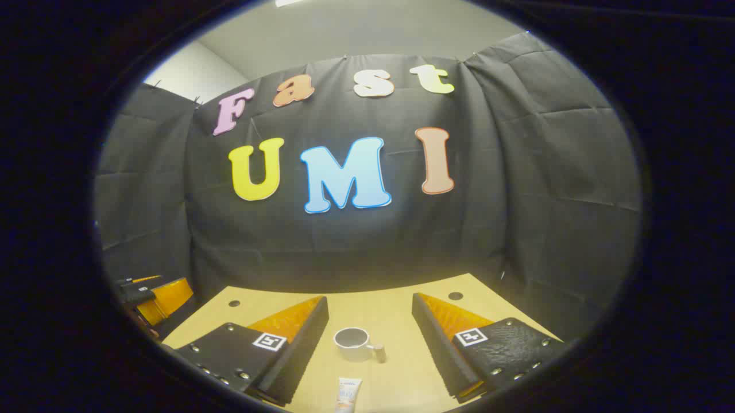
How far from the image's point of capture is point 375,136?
0.722 meters

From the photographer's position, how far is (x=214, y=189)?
74.4cm

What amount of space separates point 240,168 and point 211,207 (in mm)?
321

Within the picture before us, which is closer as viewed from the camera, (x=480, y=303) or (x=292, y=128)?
(x=480, y=303)

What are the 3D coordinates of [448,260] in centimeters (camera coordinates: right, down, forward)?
(37.4, 26.4, 77.9)

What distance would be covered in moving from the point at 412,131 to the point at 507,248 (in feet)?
2.587

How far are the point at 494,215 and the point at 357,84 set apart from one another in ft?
3.265

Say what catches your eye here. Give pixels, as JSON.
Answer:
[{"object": "white toothpaste tube", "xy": [347, 394]}, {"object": "white cup", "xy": [353, 342]}]

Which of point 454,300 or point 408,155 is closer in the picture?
point 454,300

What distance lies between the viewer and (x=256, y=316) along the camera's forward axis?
1.188ft

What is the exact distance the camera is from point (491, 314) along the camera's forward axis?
31.7cm

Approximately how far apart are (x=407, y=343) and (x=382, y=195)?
0.591m

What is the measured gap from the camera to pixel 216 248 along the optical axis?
2.418 feet

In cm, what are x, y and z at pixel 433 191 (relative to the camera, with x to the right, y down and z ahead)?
(27.5, -9.5, 73.8)

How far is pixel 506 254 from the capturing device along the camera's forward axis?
28.49 inches

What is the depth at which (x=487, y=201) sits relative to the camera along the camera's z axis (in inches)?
29.20

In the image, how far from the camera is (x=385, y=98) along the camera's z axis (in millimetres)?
707

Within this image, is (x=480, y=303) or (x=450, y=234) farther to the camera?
(x=450, y=234)
